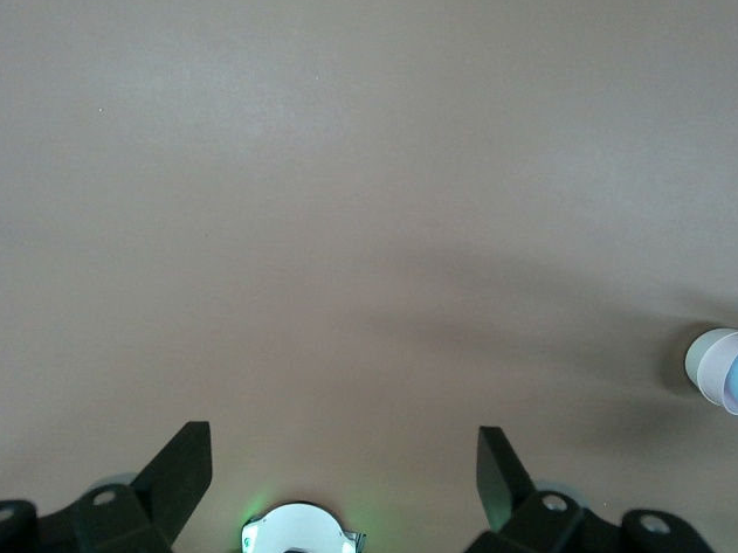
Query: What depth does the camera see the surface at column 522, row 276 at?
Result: Depth: 25.6 in.
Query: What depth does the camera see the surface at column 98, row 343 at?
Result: Depth: 26.3 in.
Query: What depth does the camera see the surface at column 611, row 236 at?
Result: Depth: 25.1 in.
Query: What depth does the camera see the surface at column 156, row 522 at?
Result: Depth: 4.6 in.
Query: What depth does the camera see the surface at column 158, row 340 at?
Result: Depth: 26.2 in.
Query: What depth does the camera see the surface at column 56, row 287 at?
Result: Depth: 25.5 in.
